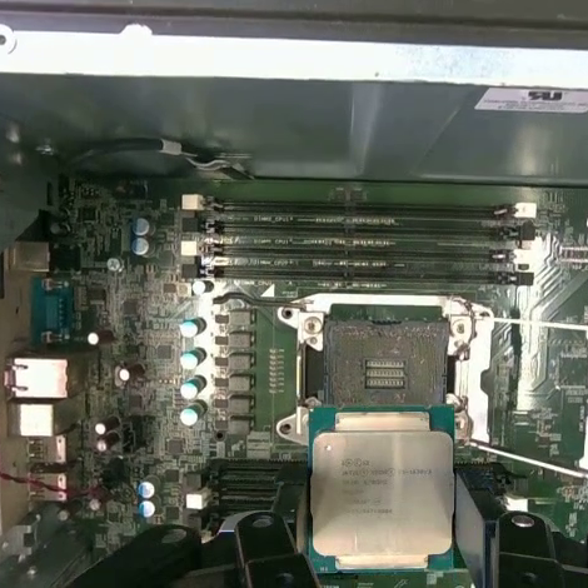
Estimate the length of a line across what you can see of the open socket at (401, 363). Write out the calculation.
Physical size ~ 5.6 cm
Endpoints: (326, 363), (444, 364)
Apparent size = sqrt((444 - 326)**2 + (364 - 363)**2) = 118 px
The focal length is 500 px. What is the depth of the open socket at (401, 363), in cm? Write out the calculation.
Depth = focal length * physical size / apparent size = 500 * 5.6 / 118 = 23.7 cm
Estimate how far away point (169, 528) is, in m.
0.103
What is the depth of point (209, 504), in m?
0.229
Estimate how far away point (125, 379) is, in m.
0.224
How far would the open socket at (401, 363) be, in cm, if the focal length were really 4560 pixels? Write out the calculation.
Depth = focal length * physical size / apparent size = 4560 * 5.6 / 118 = 216.4 cm
